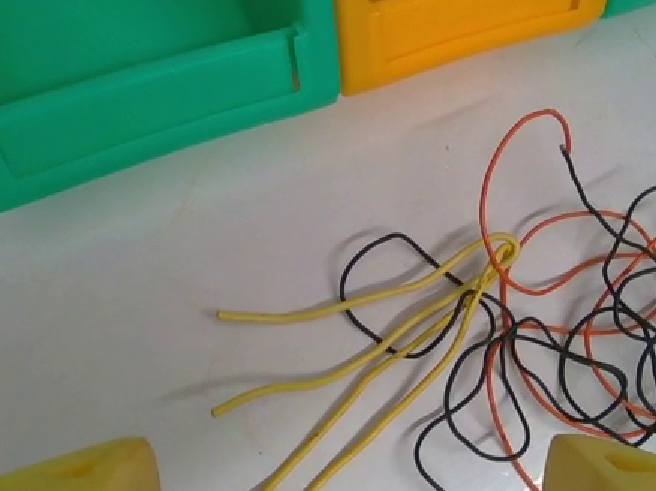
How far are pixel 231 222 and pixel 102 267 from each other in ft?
0.152

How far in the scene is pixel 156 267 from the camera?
204 mm

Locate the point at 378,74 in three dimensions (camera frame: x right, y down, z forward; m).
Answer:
(0.017, -0.059, 0.202)

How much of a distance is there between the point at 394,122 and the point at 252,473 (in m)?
0.143

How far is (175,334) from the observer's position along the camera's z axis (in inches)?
7.85

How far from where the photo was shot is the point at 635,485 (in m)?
0.071

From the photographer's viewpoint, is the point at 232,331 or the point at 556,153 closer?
the point at 232,331

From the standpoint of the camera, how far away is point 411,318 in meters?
0.218

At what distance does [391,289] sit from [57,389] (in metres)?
0.117

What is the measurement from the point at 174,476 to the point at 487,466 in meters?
0.110

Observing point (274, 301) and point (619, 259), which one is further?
point (619, 259)

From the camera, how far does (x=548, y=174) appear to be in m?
0.250

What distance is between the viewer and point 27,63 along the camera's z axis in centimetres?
20.9

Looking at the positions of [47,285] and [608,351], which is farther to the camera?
[608,351]

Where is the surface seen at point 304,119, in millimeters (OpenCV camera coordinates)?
(-9, -49, 231)

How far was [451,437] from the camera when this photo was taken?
211mm

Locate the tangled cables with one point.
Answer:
(640, 324)

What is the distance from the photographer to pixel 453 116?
247 millimetres
